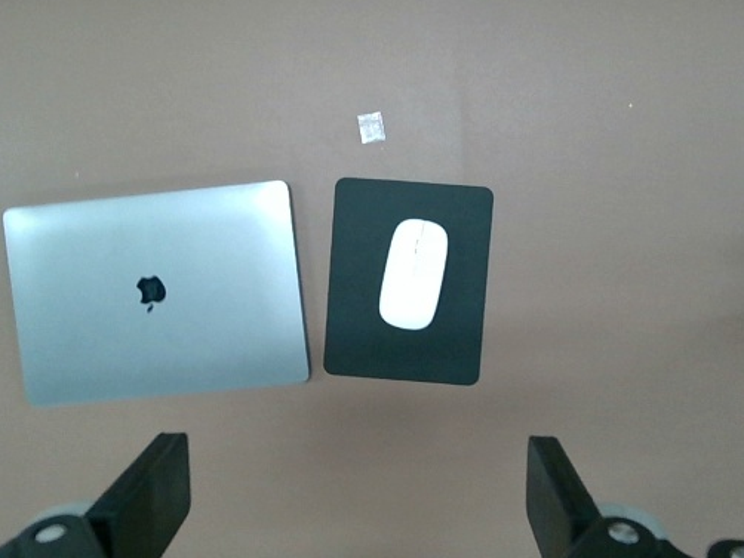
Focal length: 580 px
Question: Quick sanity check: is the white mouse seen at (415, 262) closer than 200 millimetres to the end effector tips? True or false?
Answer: false

